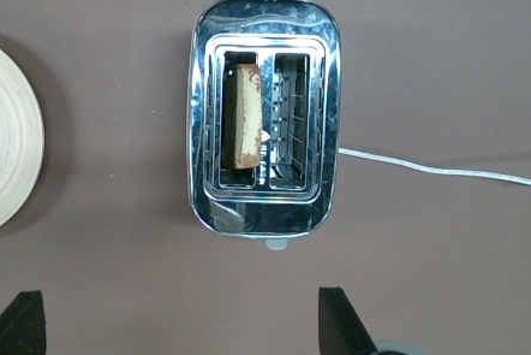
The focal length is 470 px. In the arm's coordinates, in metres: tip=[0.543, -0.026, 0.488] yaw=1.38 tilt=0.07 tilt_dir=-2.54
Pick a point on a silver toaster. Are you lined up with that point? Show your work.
Silver toaster: pixel (264, 66)
Going straight down, the gripper lands at: (214, 164)
Error right in the picture ≈ 0.053 m
Error up in the picture ≈ 0.099 m
Picture right, in the arm's axes = (cos(yaw), sin(yaw)) = (cos(1.38), sin(1.38)) = (0.190, 0.982)
Picture up, in the arm's axes = (-sin(yaw), cos(yaw)) = (-0.982, 0.190)
Move = error right * picture right + error up * picture up = 0.053 * (0.190, 0.982) + 0.099 * (-0.982, 0.190) = (-0.087, 0.071) m
Goal = tip + move = (0.543, -0.026) + (-0.087, 0.071) = (0.456, 0.045) m
Distance to move = sqrt((-0.087)^2 + 0.071^2) = 0.112 m
Lined up (within 0.02 m)? 0.112 >= 0.02, so no
